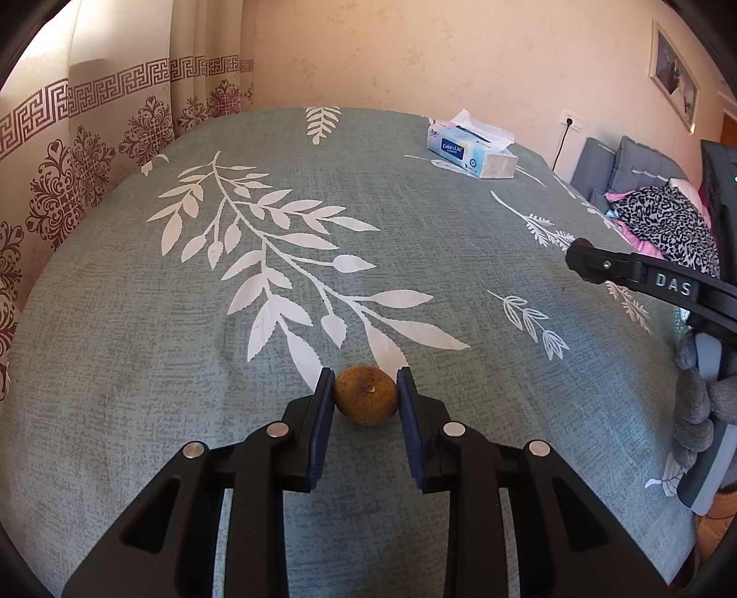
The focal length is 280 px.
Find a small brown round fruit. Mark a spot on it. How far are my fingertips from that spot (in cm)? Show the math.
Where the fingertips would meet: pixel (364, 377), depth ≈ 13.1 cm
Small brown round fruit: pixel (367, 399), depth ≈ 10.5 cm
Ahead = object depth - fingertip depth = 10.5 - 13.1 = -2.6 cm
Right of the fingertips ≈ 0.1 cm
Down from the fingertips ≈ 0.2 cm
Total distance = sqrt(ahead^2 + right^2 + down^2) = sqrt((-2.6)^2 + 0.1^2 + 0.2^2) = 2.6 cm
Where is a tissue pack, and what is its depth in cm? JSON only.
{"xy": [456, 144], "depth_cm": 35.4}
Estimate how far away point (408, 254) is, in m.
0.215
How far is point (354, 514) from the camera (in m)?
0.093
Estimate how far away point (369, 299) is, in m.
0.178
